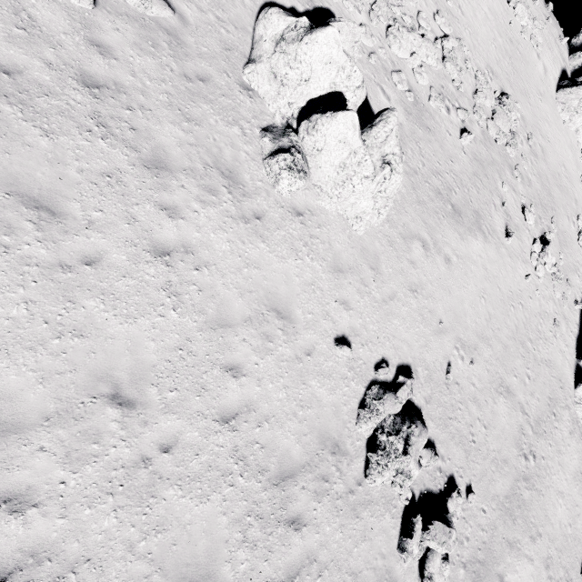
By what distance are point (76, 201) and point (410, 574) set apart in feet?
45.4

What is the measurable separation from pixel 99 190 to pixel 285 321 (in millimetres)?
5362

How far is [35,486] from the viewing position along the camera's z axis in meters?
4.92

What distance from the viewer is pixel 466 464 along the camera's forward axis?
11727 mm

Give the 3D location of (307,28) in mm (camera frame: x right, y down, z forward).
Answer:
(472, -7360, 8164)

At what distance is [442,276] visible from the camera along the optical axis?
12758mm

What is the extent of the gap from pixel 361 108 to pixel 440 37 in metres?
9.23

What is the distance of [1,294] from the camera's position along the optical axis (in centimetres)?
512

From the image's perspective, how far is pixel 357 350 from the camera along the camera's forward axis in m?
9.55

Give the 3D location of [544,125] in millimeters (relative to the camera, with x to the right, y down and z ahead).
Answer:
(18372, -12039, 21109)

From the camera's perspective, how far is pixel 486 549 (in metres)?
11.5

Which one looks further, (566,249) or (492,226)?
(566,249)

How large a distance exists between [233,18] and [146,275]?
8.82m

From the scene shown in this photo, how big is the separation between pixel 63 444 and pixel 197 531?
326cm

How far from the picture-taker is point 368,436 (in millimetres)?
9117

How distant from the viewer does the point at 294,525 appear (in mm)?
7297

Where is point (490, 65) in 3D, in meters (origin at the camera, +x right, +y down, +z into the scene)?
(12.36, -13.93, 18.02)

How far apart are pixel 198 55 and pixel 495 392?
17585 millimetres

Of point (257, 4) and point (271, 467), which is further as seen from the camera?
point (257, 4)

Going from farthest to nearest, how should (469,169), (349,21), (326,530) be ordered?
(469,169) > (349,21) > (326,530)

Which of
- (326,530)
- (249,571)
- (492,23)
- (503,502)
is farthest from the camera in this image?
(492,23)

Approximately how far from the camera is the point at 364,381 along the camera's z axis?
31.2 ft

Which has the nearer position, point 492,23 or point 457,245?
point 457,245
